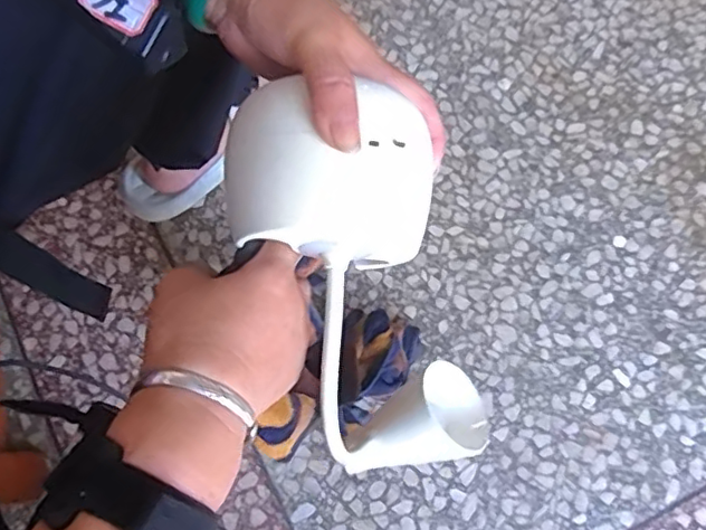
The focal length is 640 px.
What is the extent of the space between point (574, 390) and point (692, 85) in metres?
0.422

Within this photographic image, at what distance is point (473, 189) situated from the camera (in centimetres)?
76.6

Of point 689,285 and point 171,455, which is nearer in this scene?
point 171,455

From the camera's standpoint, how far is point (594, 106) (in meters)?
0.799

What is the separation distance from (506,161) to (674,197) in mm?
202

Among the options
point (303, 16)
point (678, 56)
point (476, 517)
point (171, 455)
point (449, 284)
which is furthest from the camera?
point (678, 56)

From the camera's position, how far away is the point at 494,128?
790 millimetres

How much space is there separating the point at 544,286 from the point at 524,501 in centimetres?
23.4

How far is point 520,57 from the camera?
0.816 m

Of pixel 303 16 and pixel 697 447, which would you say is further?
pixel 697 447

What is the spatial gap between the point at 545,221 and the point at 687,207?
0.173 meters

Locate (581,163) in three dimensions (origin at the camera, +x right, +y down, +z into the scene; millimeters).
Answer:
(275, -122, 774)

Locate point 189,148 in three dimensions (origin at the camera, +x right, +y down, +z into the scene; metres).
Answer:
(-0.128, -0.091, 0.503)

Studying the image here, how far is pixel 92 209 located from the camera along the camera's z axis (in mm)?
749

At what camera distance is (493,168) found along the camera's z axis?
0.774m

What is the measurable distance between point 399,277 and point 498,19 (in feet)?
1.218

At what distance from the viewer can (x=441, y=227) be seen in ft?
2.461

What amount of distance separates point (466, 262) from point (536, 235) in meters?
0.090

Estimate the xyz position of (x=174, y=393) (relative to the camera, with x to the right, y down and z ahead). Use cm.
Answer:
(-7.5, 5.4, 27.0)

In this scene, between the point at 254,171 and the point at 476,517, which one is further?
the point at 476,517

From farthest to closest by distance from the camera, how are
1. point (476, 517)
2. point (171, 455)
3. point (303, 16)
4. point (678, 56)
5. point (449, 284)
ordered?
point (678, 56)
point (449, 284)
point (476, 517)
point (303, 16)
point (171, 455)

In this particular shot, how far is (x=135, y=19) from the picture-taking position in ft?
1.018

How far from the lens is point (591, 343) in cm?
71.6
